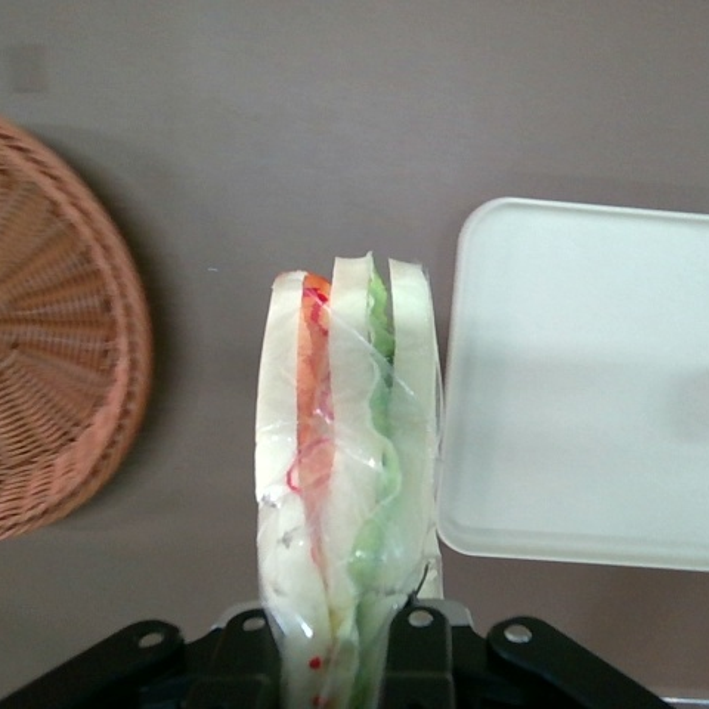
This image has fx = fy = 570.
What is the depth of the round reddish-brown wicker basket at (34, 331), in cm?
36.6
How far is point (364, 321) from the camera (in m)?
0.164
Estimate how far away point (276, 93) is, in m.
0.380
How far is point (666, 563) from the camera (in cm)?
44.9
